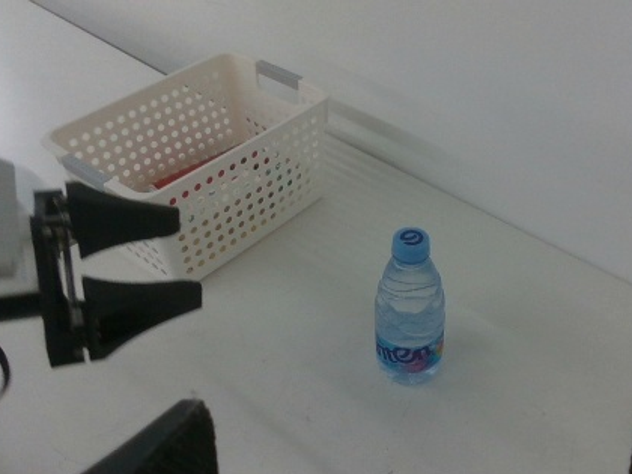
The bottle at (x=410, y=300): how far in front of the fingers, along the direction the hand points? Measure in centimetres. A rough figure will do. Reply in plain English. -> Along the gripper's pointing direction, the bottle at (x=410, y=300) lies ahead of the fingertips by 42 centimetres.
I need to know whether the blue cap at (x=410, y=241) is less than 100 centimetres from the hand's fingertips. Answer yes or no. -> yes
